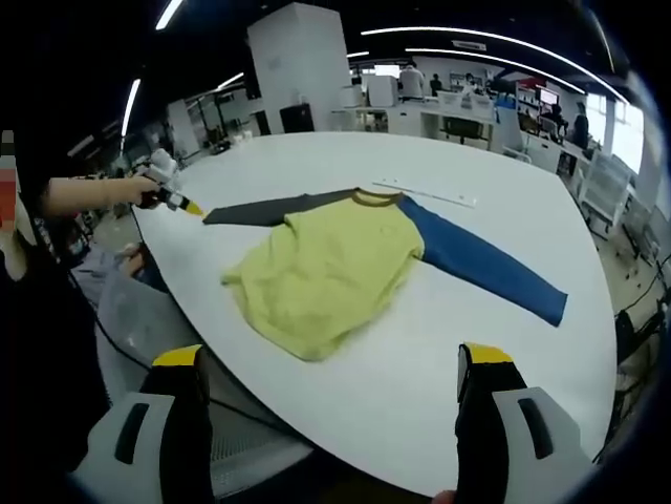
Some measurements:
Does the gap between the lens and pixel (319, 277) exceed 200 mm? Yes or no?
Yes
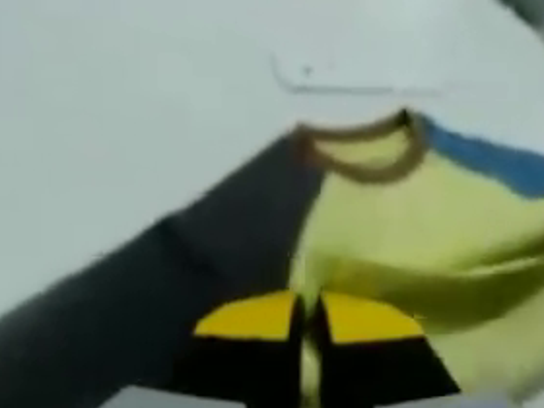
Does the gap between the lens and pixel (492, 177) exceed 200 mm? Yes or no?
Yes
